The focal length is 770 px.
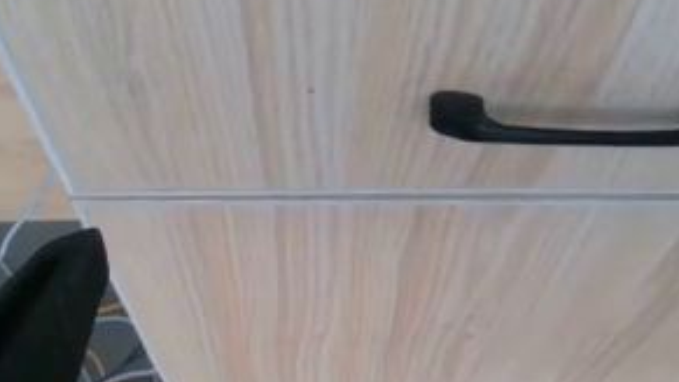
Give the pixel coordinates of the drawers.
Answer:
(306, 73)

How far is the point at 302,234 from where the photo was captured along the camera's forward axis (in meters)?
0.389

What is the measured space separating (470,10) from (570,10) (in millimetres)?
35

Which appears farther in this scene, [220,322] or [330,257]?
[220,322]

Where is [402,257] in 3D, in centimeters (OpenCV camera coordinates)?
(3.4, 3.6, 41.4)

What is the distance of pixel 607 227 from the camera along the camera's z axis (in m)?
0.395

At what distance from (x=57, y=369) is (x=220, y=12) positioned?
0.178 meters

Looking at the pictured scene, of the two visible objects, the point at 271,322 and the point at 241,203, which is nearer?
the point at 241,203

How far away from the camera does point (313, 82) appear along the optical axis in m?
0.297

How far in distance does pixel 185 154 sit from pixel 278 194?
0.162 ft

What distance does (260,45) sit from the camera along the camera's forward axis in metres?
0.279

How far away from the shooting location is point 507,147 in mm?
339

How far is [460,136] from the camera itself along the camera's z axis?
0.311 m

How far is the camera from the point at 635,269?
43.3cm

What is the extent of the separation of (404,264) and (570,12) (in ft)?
0.601

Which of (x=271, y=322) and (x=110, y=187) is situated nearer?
(x=110, y=187)

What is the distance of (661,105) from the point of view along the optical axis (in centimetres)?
31.9

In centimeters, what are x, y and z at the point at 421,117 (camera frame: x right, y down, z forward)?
(3.3, -2.9, 32.0)
